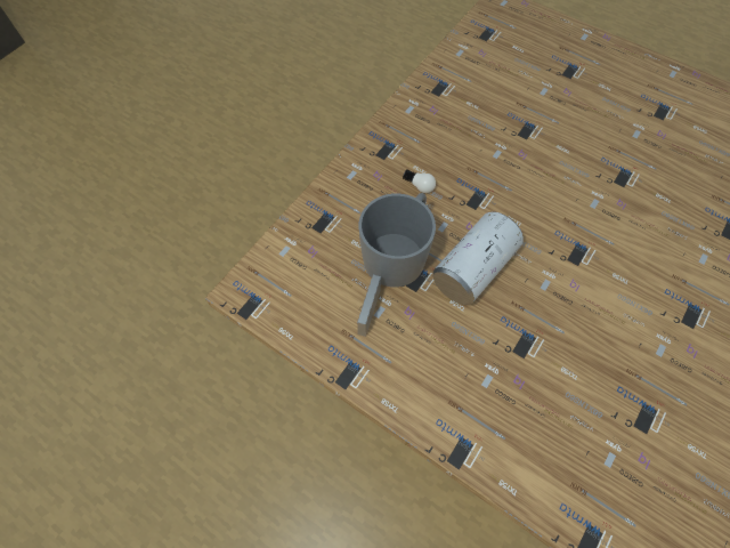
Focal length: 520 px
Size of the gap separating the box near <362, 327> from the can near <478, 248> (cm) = 7.0
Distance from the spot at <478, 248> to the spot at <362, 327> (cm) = 18.0
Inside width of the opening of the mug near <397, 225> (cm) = 9.0
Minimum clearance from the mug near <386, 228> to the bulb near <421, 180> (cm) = 4.6
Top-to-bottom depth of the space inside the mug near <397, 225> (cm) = 8.7
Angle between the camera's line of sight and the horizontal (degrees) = 63
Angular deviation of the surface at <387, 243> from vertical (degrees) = 90
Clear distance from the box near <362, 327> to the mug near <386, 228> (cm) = 0.6
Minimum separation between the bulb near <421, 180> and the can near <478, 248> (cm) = 9.0
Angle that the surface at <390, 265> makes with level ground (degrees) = 88
